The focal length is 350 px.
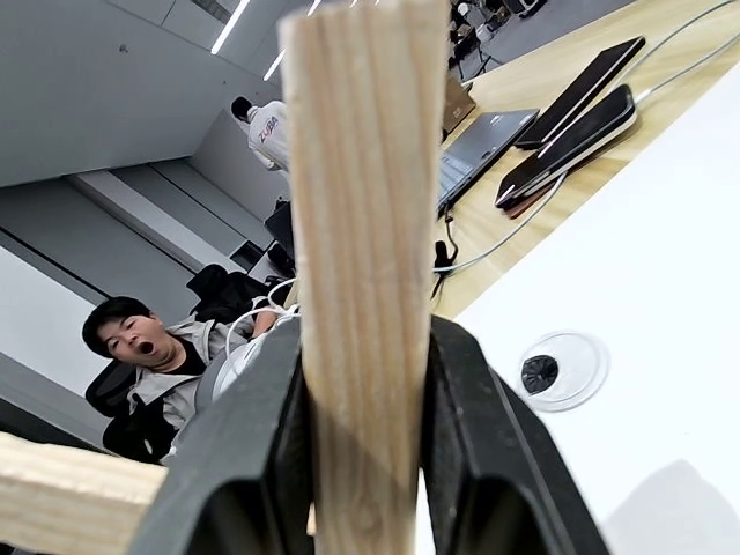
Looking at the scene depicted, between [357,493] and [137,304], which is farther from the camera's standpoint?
[137,304]

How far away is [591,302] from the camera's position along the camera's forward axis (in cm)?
23.3

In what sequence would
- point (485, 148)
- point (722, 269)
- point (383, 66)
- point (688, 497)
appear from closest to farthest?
point (383, 66) < point (688, 497) < point (722, 269) < point (485, 148)

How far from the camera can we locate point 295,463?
61mm

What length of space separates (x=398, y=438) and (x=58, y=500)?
3.73 inches

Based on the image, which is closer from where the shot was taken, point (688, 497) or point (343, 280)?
point (343, 280)

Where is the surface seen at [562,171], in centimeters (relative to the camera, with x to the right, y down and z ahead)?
(20.5, -13.4, 37.4)

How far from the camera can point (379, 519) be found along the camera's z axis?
0.247 ft

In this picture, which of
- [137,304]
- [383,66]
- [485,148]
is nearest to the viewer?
[383,66]

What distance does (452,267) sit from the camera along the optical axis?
17.27 inches

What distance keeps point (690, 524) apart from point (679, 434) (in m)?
0.04

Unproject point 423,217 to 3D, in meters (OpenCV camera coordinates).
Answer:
(0.010, -0.014, 0.063)

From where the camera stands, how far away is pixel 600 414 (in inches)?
7.22

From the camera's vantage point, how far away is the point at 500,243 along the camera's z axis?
0.39m

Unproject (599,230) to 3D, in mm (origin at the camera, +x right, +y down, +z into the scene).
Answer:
(176, -52, 270)

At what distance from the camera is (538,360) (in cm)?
23.7

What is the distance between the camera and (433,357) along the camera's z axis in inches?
2.83

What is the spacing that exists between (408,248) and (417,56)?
30mm

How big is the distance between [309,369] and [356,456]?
0.066ft

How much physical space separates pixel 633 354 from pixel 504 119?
0.60 metres

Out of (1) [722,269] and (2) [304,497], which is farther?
(1) [722,269]

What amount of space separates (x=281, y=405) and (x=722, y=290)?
223 mm

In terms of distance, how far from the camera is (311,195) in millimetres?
62
